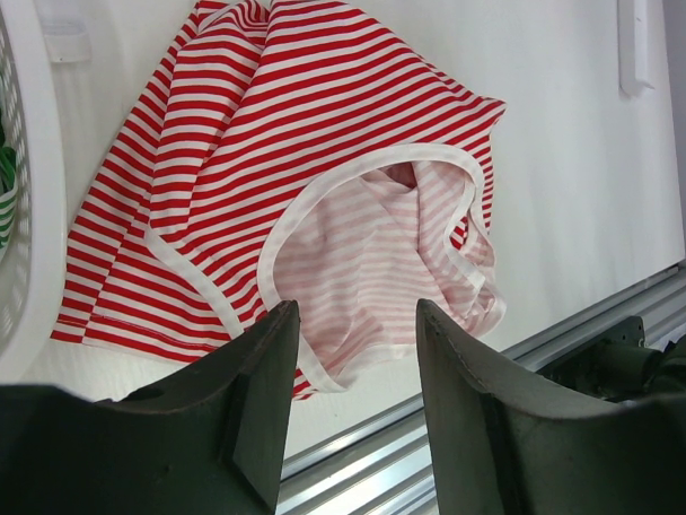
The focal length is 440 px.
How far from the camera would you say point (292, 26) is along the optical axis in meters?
0.269

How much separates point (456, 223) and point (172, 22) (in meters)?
0.238

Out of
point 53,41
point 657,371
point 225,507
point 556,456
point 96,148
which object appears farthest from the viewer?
point 657,371

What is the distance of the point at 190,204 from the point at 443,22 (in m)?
0.295

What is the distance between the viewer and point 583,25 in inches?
20.00

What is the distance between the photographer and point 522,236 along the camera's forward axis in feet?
1.507

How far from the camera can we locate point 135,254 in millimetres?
273

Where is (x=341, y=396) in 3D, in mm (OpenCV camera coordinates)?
(-1, 112, 354)

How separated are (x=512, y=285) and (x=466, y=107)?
0.694 ft

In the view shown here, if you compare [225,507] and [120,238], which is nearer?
[225,507]

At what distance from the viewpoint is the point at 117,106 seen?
0.269 meters

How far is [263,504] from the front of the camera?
0.323 feet

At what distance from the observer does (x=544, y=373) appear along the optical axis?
0.472m

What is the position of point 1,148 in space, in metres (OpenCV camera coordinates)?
(-0.162, -0.052, 0.211)

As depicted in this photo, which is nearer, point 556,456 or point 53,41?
point 556,456

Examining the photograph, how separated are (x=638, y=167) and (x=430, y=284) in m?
0.438

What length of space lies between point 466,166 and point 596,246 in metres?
0.308

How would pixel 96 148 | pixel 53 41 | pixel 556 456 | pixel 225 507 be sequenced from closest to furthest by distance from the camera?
1. pixel 556 456
2. pixel 225 507
3. pixel 53 41
4. pixel 96 148

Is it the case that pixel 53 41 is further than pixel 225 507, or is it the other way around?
pixel 53 41

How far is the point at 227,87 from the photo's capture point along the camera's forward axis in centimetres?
25.1

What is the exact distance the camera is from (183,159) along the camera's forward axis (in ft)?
0.804

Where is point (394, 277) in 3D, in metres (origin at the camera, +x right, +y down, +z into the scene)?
(0.037, 0.014, 0.317)

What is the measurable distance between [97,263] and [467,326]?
279mm
